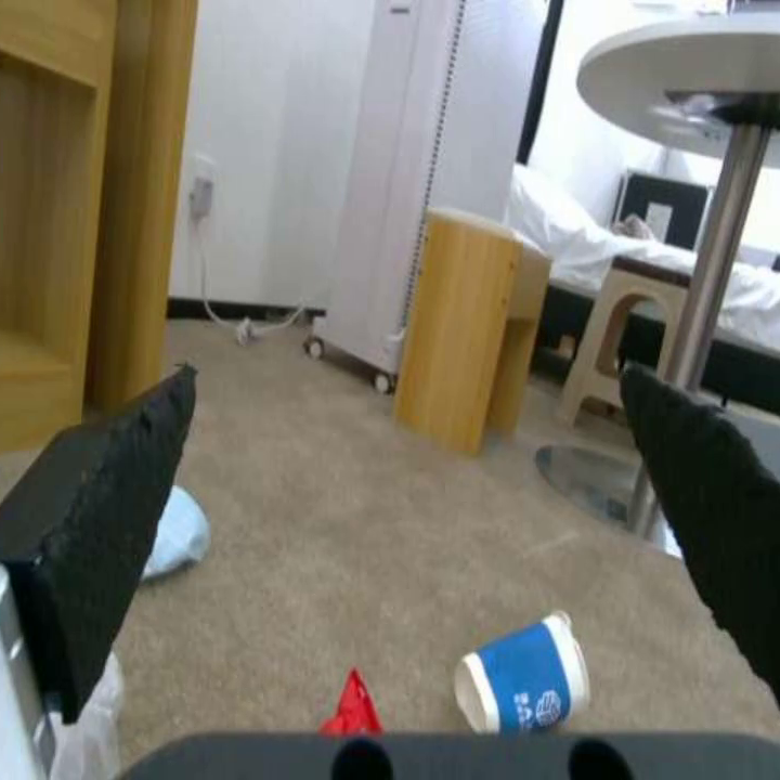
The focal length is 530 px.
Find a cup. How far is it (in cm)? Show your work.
Pixel: (525, 677)
Edges: (461, 712), (583, 656)
Span in pixels = sqrt((583 - 461)**2 + (712 - 656)**2) = 134 px
Actual span ~ 13.4 cm
Depth = focal length * actual span / span in pixels = 530 * 13.4 / 134 = 53.0 cm
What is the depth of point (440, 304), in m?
1.300
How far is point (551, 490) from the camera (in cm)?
123.8
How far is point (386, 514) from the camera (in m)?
0.900
